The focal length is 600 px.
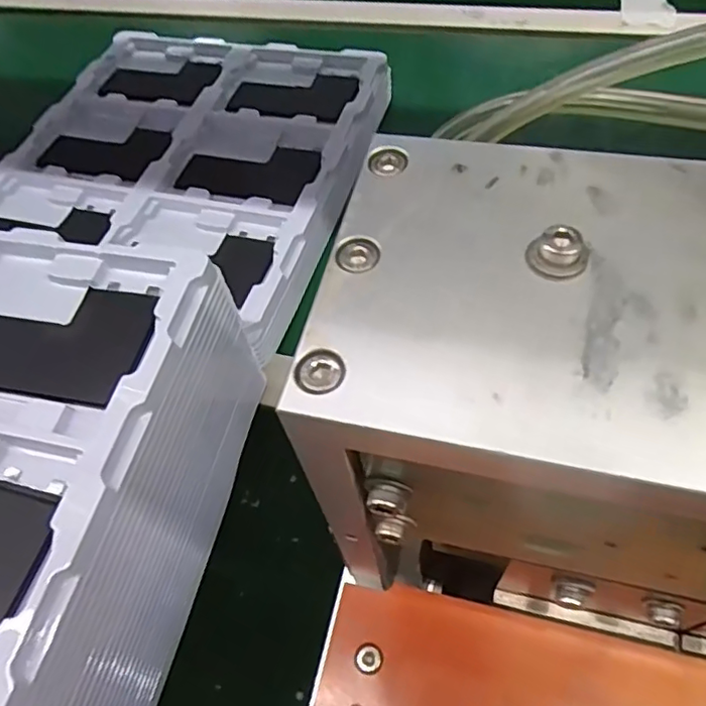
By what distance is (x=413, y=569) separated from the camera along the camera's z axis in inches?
8.66

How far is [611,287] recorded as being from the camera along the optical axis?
0.389ft

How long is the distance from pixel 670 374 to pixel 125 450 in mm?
210

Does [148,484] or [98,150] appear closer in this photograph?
[148,484]

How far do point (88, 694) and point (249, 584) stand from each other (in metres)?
0.114

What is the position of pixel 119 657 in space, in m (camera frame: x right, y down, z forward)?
(-0.103, 0.134, 0.265)

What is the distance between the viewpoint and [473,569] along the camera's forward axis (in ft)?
0.717

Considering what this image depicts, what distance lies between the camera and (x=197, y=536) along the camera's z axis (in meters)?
0.326

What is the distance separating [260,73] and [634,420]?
0.535m

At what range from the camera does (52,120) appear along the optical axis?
1.713ft

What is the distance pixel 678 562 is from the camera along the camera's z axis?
14.2cm

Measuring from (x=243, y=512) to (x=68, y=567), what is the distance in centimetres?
14.1

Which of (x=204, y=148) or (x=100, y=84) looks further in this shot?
(x=100, y=84)

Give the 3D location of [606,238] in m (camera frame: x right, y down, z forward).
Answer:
(0.053, -0.024, 0.125)

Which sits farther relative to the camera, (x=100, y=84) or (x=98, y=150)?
(x=100, y=84)

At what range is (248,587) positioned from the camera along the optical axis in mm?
348

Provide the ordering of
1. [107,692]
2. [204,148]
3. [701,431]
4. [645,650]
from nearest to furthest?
[701,431] → [645,650] → [107,692] → [204,148]

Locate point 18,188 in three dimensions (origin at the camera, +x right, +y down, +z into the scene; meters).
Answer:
(-0.273, -0.135, 0.490)

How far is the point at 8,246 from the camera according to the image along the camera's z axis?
0.328 m

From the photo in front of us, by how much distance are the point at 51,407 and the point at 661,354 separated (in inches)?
9.76

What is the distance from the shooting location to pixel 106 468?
0.794ft

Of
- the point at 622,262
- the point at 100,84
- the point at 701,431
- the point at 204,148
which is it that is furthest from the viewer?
the point at 100,84

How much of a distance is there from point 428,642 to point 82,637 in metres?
0.134
